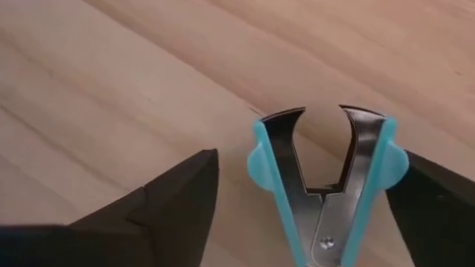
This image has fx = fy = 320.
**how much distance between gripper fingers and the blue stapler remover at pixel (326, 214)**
Estimated at 0.8 in.

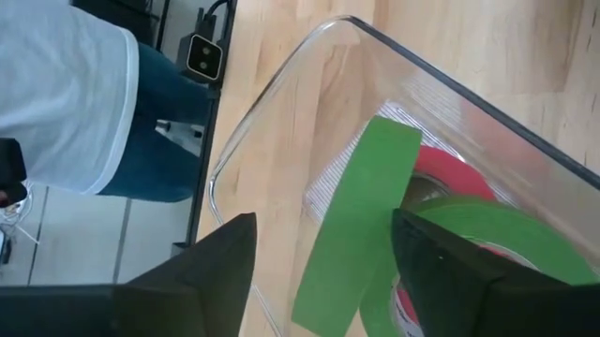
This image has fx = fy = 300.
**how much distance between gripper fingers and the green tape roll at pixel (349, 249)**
Estimated at 0.8 in.

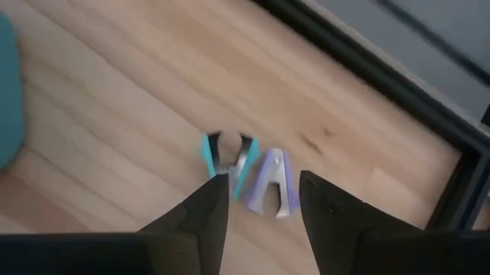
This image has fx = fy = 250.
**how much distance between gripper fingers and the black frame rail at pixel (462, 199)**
Estimated at 8.7 in.

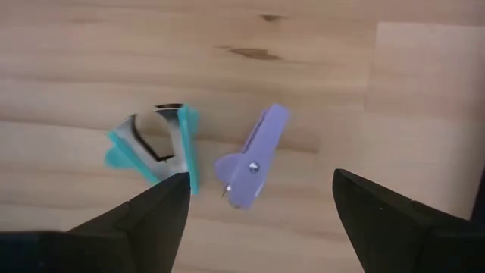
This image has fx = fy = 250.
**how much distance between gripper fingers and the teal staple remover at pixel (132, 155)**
Estimated at 2.8 in.

